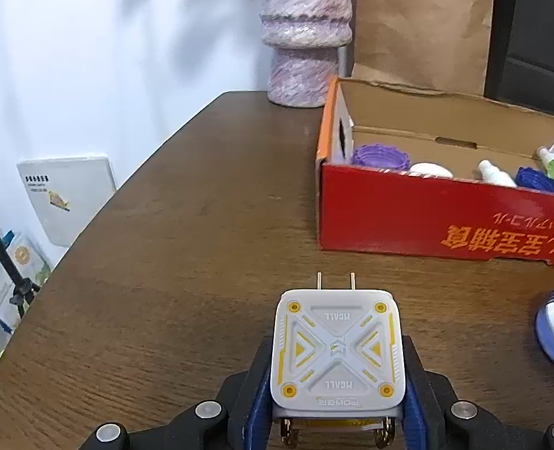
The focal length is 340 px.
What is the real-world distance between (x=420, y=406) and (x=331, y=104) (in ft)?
0.85

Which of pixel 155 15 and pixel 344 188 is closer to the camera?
pixel 344 188

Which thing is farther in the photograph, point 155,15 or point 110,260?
point 155,15

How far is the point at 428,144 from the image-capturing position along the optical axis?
15.06 inches

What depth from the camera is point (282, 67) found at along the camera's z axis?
45.9cm

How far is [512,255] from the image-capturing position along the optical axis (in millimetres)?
214

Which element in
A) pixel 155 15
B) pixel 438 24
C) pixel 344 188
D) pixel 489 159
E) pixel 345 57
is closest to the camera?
pixel 344 188

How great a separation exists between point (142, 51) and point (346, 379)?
69.7 centimetres

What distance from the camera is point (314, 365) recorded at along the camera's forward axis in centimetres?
9.1

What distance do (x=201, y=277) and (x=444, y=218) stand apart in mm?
166

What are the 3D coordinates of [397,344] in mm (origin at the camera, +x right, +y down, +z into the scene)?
(35, 35, 93)

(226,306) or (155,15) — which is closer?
(226,306)

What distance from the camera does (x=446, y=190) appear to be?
190mm

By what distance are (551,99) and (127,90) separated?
2.526ft

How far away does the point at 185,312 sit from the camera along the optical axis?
0.677 ft

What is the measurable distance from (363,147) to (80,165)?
765 mm

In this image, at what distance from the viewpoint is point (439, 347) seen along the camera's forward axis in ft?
0.57

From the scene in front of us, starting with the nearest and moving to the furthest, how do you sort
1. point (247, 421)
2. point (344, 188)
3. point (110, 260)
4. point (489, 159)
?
point (247, 421)
point (344, 188)
point (110, 260)
point (489, 159)

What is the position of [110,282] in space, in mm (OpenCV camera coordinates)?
(-123, 39, 230)

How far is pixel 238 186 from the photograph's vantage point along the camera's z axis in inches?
12.51

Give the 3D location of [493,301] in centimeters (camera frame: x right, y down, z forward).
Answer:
(14.4, 5.0, 19.4)

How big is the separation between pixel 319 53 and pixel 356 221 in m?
0.32

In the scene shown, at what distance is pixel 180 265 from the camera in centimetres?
24.0
